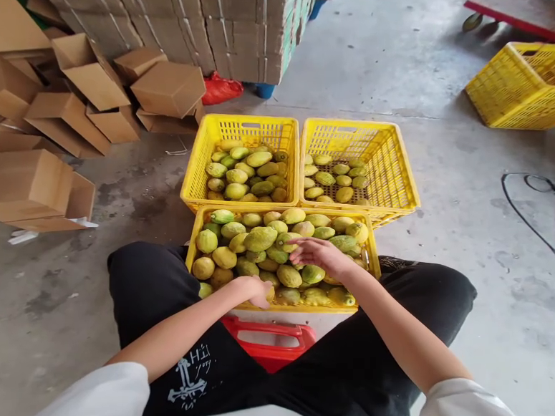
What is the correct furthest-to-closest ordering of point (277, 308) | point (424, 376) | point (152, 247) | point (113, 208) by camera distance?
point (113, 208), point (277, 308), point (152, 247), point (424, 376)

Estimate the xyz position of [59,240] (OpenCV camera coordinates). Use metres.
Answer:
(-0.895, 0.178, 0.845)

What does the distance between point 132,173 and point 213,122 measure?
499 millimetres

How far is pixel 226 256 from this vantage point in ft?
1.772

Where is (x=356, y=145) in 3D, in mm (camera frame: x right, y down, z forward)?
(318, -328, 969)

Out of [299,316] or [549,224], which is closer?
[299,316]

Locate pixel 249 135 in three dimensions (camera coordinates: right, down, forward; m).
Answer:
(-0.114, -0.374, 0.920)

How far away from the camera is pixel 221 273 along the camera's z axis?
21.79 inches

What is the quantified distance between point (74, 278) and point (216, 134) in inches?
35.75

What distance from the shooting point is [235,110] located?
50.81 inches

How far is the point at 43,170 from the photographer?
2.305 ft

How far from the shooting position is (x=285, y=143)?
96.4 centimetres

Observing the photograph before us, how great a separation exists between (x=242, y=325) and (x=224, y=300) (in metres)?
0.374

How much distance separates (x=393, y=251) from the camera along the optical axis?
0.841 metres

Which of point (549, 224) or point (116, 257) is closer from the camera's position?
point (116, 257)

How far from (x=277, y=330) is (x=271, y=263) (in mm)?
267

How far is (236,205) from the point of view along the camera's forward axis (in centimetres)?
64.8

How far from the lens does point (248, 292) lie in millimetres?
339

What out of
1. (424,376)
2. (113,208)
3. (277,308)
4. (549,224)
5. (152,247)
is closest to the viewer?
(424,376)

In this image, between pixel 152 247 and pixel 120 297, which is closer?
pixel 120 297

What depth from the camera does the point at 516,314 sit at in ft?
2.592

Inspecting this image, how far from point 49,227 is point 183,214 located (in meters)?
0.502

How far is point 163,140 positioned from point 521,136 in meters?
1.905
